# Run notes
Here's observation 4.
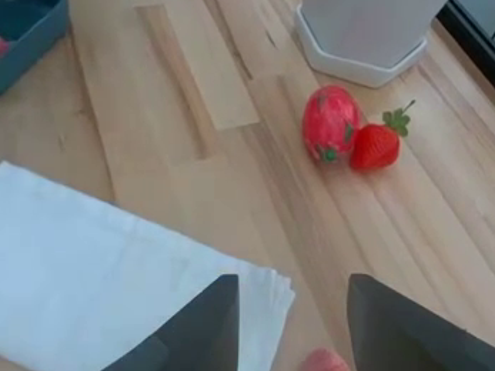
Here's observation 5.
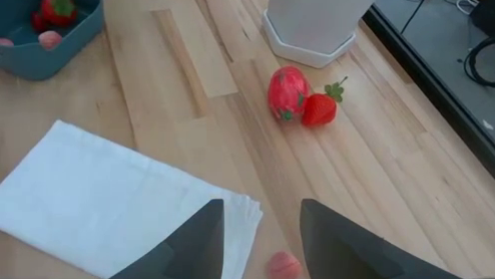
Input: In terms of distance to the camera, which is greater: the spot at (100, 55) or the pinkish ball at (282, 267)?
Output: The spot at (100, 55).
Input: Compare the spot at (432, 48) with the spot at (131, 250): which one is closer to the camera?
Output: The spot at (131, 250).
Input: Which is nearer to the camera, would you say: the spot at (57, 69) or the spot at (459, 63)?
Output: The spot at (57, 69).
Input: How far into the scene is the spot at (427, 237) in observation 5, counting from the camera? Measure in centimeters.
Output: 33.9 cm.
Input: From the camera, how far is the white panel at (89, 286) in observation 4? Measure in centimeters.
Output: 30.3 cm.
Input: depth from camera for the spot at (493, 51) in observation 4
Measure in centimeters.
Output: 47.8 cm.
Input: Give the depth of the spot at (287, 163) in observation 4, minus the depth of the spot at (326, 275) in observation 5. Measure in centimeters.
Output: 30.2 cm.
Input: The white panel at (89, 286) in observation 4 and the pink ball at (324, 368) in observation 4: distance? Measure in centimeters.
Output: 15.9 cm.
